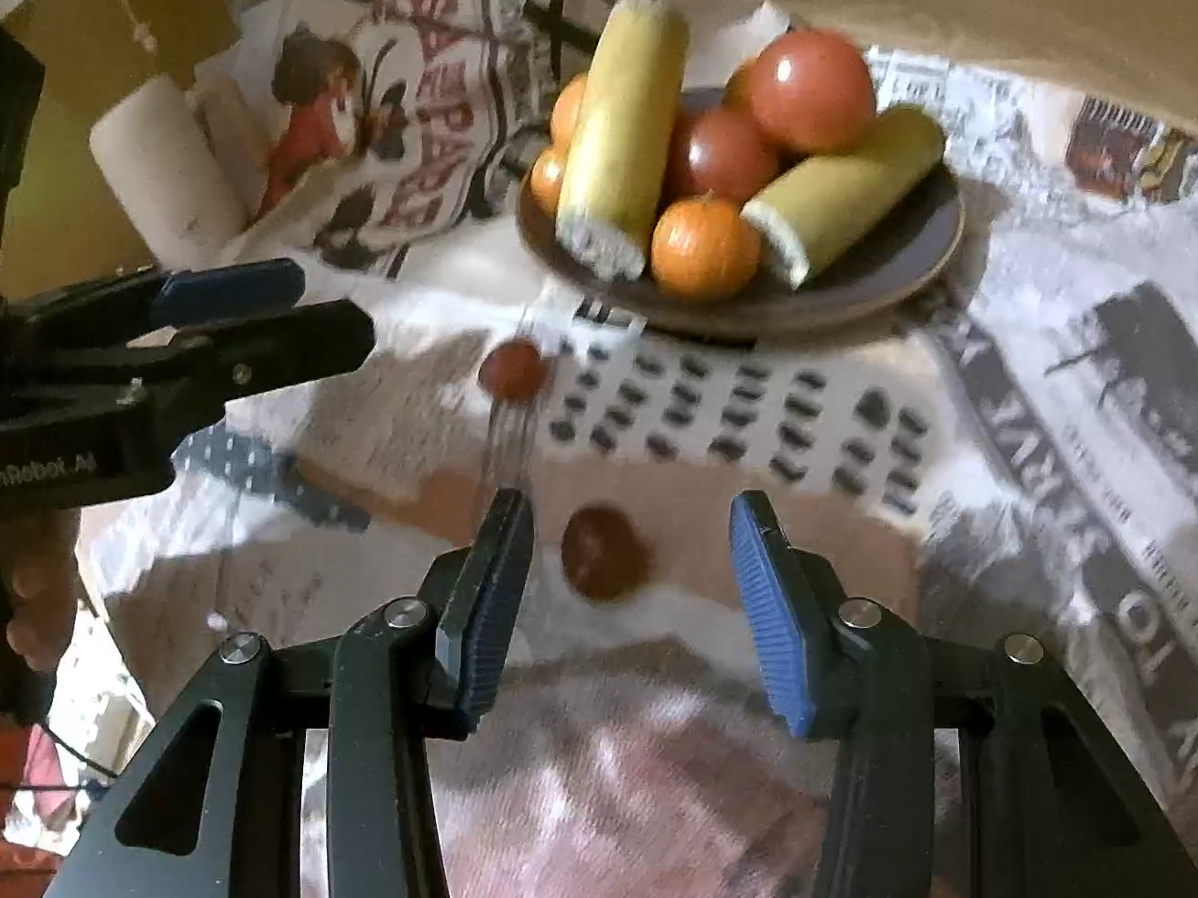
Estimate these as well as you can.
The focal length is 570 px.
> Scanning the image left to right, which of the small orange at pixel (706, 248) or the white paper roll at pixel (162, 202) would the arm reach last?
the small orange
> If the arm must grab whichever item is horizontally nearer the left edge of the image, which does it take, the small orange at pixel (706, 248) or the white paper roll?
the white paper roll
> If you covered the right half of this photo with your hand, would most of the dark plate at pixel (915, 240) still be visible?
no
